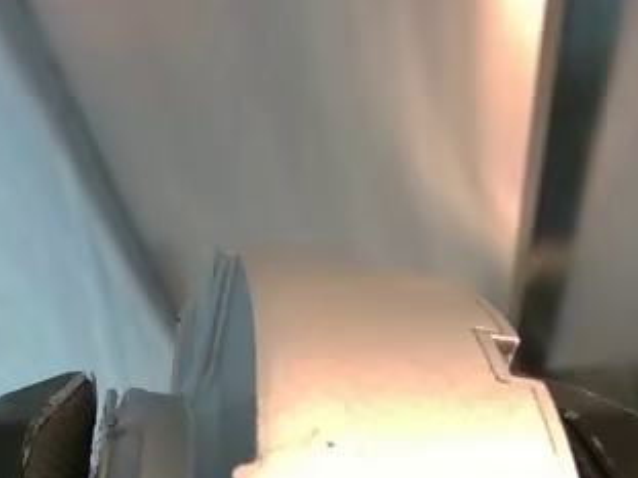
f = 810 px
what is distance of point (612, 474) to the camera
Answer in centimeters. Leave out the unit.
7.3
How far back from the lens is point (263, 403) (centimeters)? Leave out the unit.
6.6
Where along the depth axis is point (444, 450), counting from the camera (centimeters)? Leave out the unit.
6.8
